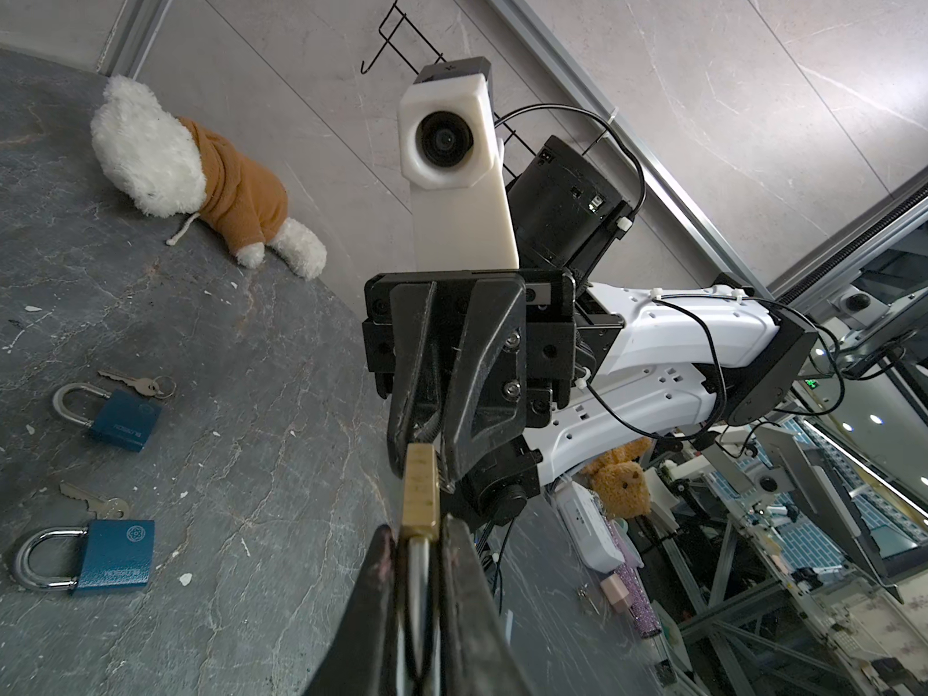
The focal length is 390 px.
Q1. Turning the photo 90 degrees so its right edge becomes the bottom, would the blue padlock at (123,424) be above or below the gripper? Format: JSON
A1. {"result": "above"}

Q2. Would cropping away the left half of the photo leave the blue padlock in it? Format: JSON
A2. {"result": "no"}

